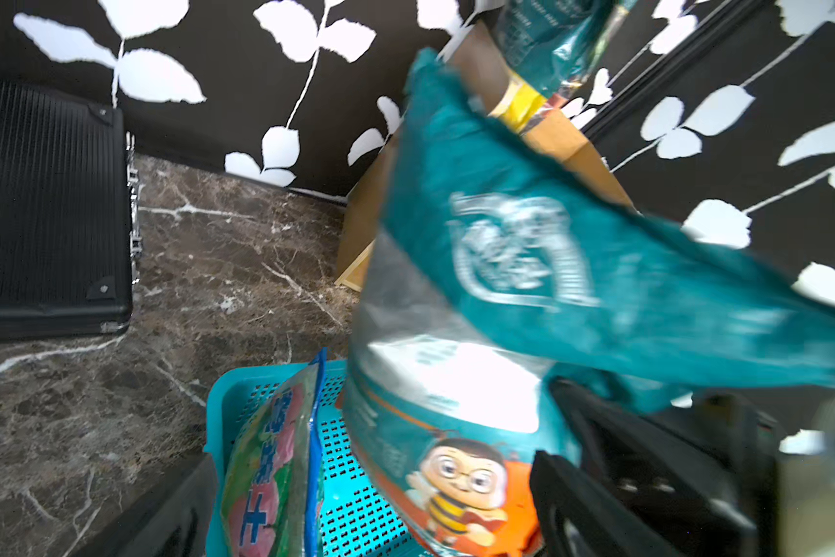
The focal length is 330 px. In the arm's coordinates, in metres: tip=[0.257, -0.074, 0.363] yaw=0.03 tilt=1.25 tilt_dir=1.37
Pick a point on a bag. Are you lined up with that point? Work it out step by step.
Bag: pixel (523, 283)
Spot straight below the gripper: (171, 548)
Offset right in the image ≈ 0.049 m
Offset up in the image ≈ 0.065 m
Image right, in the arm's axes = (cos(yaw), sin(yaw)) = (cos(0.03), sin(0.03)) = (1.000, 0.030)
Image up, in the arm's axes = (-sin(yaw), cos(yaw)) = (-0.030, 1.000)
Move = offset right * image right + offset up * image up = 0.049 * (1.000, 0.030) + 0.065 * (-0.030, 1.000) = (0.047, 0.066) m
New position = tip + move = (0.257, -0.074) + (0.047, 0.066) = (0.304, -0.008) m
Distance to move = sqrt(0.047^2 + 0.066^2) = 0.081 m
Lined up (within 0.02 m)? 0.081 >= 0.02, so no
